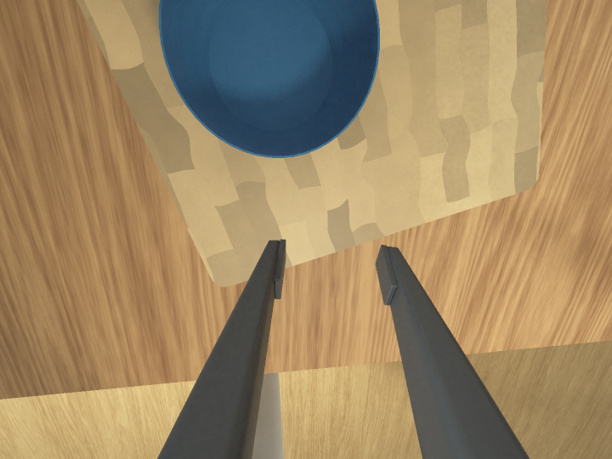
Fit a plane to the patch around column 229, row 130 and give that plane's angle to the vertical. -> 17°.
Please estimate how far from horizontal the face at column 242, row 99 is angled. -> 0°.
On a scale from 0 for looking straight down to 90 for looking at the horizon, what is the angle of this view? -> 22°.
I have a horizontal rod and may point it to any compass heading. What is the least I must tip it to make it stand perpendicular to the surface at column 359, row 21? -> 11°.
